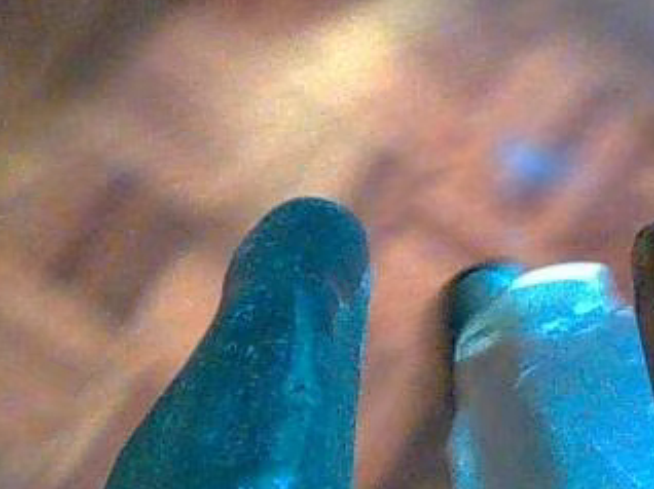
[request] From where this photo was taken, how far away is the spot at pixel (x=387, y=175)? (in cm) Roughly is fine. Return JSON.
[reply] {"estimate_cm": 64}
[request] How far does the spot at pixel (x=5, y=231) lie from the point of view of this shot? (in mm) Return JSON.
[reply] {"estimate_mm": 659}
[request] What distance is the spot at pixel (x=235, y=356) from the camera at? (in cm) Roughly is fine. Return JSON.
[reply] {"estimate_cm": 7}
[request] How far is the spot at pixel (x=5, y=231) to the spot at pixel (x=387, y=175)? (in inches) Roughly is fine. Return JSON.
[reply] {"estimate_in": 11}
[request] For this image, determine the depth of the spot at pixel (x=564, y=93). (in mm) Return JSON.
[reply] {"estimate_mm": 601}
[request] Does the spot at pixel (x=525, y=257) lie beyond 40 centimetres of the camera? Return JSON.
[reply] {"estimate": true}
